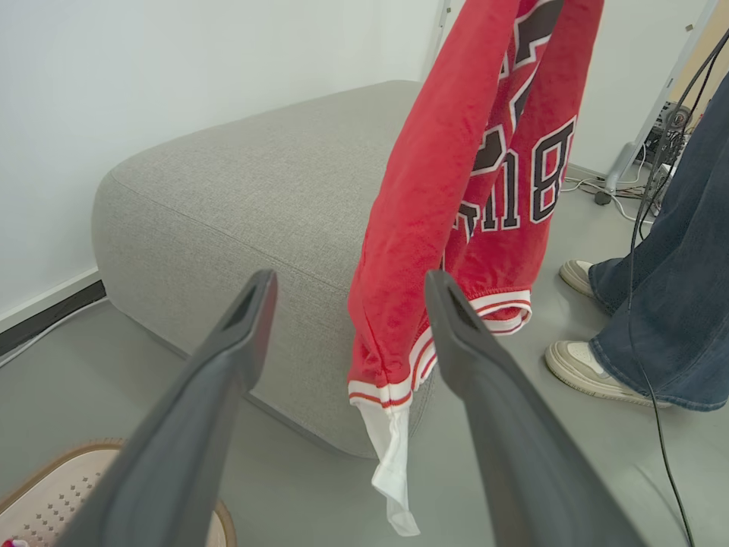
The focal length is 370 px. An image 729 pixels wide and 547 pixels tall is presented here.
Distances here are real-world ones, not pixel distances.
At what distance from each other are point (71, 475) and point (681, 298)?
78.4cm

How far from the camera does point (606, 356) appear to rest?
2.151 ft

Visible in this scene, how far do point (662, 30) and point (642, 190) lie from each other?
1.823ft

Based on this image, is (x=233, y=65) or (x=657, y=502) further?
(x=233, y=65)

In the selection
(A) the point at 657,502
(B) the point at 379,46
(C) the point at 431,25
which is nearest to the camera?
(A) the point at 657,502

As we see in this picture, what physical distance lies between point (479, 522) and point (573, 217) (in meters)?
1.114

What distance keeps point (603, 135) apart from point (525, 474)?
171.1 cm

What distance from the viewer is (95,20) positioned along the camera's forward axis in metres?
0.453

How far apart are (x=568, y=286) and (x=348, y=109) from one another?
0.698m

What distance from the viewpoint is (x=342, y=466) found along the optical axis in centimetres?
50.7

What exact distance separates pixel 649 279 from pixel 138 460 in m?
0.727

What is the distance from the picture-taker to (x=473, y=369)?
0.084 metres

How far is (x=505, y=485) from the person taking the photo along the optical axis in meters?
0.067

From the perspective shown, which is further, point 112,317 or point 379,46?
point 379,46

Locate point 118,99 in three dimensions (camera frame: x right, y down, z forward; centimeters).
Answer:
(-37.6, -26.6, 53.0)

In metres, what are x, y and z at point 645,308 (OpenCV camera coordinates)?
(0.442, 0.056, 0.611)

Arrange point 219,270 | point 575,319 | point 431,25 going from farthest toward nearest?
point 431,25 > point 575,319 > point 219,270

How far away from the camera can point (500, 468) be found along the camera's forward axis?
6.9cm

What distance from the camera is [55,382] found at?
0.504 m

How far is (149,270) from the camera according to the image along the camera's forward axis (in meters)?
0.431

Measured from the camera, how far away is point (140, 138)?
0.593 metres

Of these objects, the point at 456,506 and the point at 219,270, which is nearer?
the point at 219,270

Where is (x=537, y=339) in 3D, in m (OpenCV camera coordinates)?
(0.355, 0.137, 0.797)
